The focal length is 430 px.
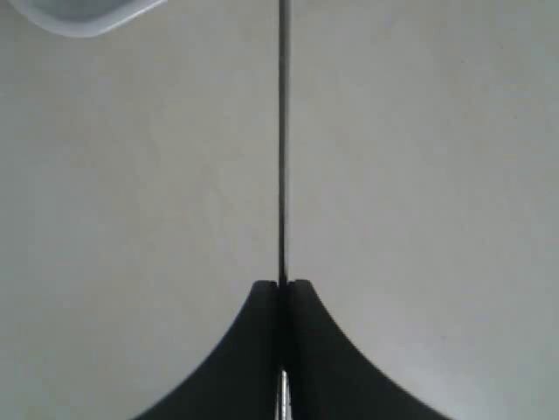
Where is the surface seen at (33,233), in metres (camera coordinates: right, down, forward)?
(-0.121, 0.019, 0.215)

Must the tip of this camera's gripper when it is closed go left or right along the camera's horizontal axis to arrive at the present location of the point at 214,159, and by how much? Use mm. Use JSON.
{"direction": "left", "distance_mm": 35}

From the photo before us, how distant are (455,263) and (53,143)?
0.238m

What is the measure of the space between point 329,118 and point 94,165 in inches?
4.93

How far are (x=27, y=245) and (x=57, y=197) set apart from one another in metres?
0.028

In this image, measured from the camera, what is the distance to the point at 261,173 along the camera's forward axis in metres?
0.235

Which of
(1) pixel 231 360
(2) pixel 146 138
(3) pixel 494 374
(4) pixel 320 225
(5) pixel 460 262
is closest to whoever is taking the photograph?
(1) pixel 231 360

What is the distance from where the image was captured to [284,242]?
24.3 centimetres

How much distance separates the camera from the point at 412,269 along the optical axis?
10.45 inches

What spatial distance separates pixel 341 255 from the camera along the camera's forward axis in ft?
0.831

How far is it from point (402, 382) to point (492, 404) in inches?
2.89

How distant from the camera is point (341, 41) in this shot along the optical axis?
9.17 inches

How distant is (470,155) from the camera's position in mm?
261

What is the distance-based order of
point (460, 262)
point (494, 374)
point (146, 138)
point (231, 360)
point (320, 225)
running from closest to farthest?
1. point (231, 360)
2. point (146, 138)
3. point (320, 225)
4. point (460, 262)
5. point (494, 374)

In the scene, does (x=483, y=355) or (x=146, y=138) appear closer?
(x=146, y=138)

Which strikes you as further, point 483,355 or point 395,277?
point 483,355

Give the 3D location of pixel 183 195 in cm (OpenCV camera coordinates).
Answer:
(-5.0, 0.1, 22.8)

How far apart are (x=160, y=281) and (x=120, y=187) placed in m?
0.054

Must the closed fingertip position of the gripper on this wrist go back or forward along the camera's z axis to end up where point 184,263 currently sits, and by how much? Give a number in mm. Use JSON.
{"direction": "forward", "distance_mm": 114}

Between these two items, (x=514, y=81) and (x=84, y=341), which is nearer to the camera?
(x=84, y=341)

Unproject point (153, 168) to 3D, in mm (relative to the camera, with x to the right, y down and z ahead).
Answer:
(-64, -13, 222)

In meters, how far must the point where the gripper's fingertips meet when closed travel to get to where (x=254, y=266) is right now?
0.124

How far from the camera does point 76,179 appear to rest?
0.215 meters

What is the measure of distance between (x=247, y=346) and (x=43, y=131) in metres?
0.175

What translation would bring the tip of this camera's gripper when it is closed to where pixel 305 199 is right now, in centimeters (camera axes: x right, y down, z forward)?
(1.4, -3.1, 12.3)

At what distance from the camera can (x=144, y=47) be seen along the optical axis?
8.34 inches

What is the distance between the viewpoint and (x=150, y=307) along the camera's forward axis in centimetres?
23.4
